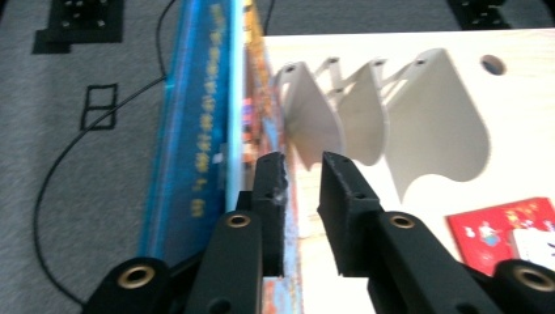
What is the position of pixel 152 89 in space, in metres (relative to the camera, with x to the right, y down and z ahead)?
(-0.514, -0.278, 1.164)

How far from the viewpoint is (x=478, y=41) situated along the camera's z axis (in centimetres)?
55.6

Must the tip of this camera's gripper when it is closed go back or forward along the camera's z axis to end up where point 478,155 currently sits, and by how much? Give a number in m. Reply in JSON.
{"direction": "forward", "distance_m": 0.160}

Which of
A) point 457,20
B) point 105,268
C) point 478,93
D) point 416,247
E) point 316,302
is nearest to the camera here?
point 416,247

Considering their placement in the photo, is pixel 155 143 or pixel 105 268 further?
pixel 155 143

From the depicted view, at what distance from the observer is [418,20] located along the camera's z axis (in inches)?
60.31

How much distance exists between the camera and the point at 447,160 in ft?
1.026

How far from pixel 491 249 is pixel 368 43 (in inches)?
14.87

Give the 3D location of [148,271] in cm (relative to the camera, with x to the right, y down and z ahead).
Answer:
(-2.5, 2.2, 5.5)

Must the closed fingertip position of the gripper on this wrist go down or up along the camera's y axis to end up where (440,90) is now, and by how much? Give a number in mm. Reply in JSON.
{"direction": "up", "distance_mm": 79}

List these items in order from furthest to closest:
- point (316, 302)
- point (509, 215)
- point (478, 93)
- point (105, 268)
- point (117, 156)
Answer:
point (117, 156)
point (105, 268)
point (478, 93)
point (509, 215)
point (316, 302)

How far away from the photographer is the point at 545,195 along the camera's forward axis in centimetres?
44.3

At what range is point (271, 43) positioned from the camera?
0.483 m

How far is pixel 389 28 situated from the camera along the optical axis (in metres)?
1.483

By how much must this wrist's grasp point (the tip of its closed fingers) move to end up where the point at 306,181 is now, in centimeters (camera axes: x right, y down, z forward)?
(3.1, 2.6, 28.5)

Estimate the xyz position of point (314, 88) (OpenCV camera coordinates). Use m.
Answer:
(0.036, -0.067, 0.277)

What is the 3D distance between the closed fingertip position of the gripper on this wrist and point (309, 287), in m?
0.280

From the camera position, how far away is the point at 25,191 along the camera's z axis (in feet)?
3.154

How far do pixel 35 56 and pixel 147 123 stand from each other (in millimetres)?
559

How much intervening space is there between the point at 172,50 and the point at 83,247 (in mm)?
853

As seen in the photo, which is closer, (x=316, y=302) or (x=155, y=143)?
(x=316, y=302)

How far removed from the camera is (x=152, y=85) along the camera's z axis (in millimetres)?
1172

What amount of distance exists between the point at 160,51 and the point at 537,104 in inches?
50.26

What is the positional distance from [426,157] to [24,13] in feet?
5.470

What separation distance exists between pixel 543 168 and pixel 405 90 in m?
0.320

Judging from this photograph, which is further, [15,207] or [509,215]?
[15,207]

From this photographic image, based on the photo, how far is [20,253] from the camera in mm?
892
